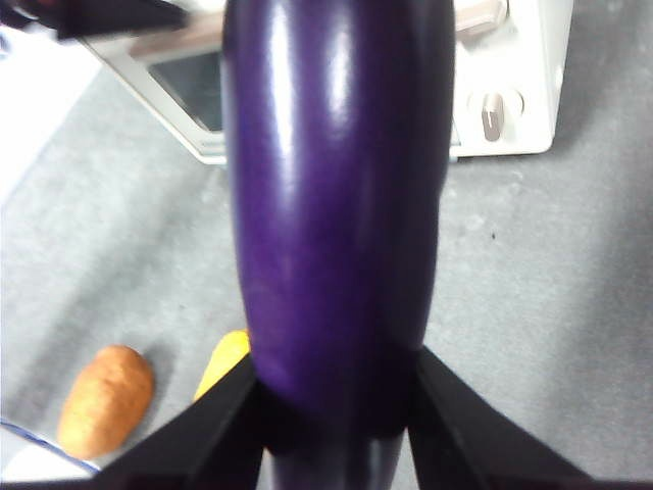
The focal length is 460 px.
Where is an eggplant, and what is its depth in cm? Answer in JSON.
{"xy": [339, 86], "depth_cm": 6.5}
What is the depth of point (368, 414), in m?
0.09
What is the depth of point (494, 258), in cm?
35.0
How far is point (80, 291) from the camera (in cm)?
54.3
